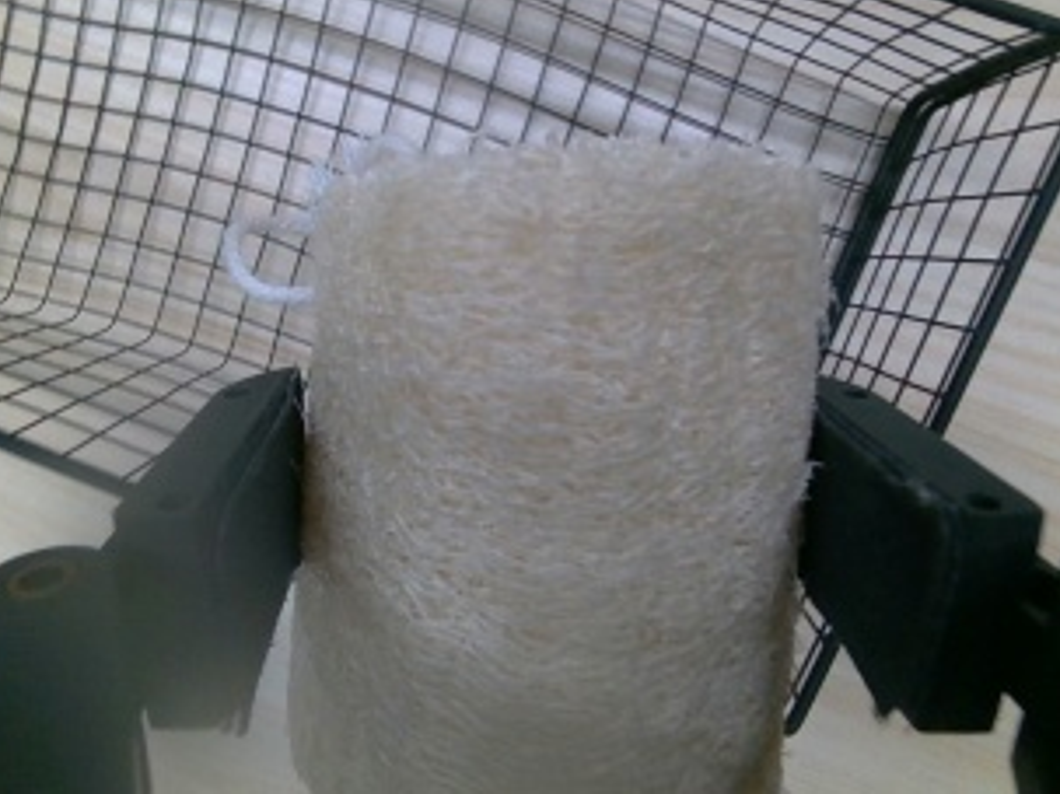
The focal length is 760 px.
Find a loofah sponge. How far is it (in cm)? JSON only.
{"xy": [575, 295], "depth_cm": 6.7}
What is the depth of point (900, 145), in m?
0.198
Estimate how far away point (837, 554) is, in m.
0.082
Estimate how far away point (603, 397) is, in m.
0.069
